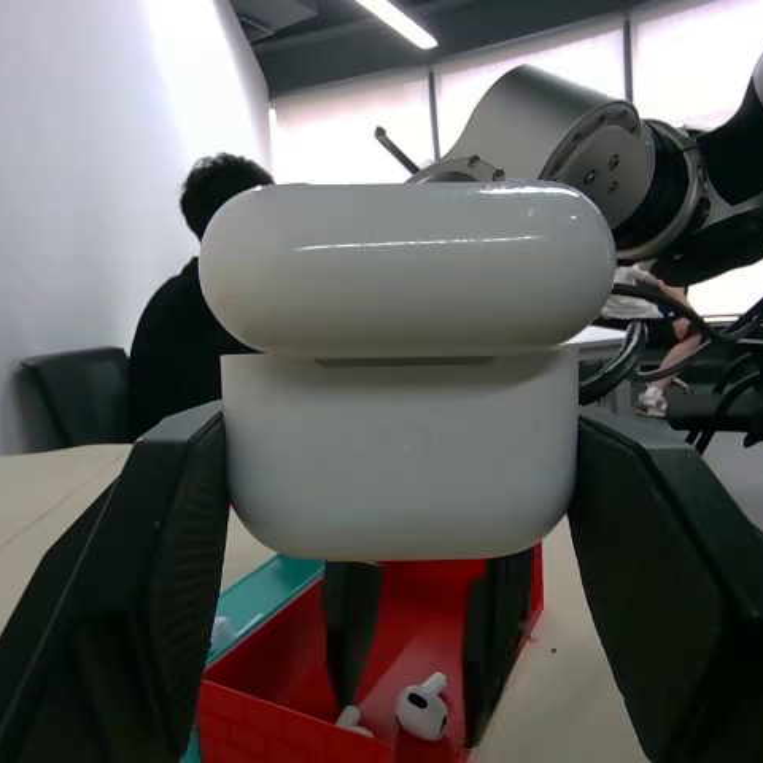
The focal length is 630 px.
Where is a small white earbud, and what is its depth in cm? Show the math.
Pixel: (422, 711)
Edges: (396, 706), (445, 706)
Size in pixels = 445 - 396 = 49 px
Physical size ≈ 1.8 cm
Depth = focal length × physical size / size in pixels = 630 × 1.8 / 49 = 23.1 cm
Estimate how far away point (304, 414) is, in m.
0.086
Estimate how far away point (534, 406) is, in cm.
8.4
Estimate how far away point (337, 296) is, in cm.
7.5
